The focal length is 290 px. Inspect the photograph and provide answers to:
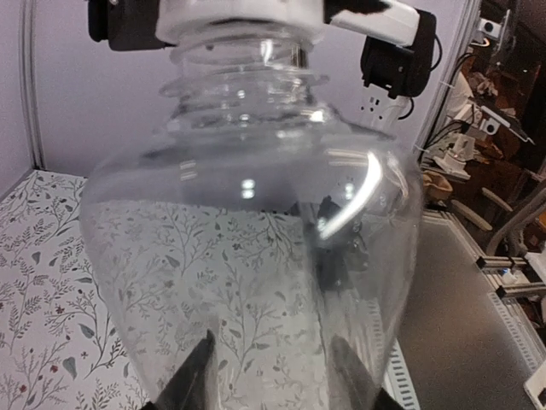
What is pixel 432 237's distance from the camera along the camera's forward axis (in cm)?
71.3

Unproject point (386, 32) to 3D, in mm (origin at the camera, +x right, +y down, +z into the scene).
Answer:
(136, -198, 284)

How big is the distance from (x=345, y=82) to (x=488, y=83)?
3595 millimetres

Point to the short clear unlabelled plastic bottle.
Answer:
(246, 214)

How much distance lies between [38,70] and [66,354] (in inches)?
25.67

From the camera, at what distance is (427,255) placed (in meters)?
0.640

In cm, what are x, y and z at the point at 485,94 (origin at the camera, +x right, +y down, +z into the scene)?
(274.1, -136.0, 284.8)

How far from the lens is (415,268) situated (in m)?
0.590

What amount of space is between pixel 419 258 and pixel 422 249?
4.6cm

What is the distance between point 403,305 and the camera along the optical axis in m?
0.490

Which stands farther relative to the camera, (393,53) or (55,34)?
(55,34)

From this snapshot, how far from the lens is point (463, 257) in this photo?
0.663 m

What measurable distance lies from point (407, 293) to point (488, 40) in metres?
0.621

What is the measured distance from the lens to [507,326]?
1.536 ft

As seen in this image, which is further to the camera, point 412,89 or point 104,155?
point 104,155

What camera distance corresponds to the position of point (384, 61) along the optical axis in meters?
0.363

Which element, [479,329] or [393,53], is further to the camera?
[479,329]

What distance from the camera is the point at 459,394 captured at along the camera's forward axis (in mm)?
334
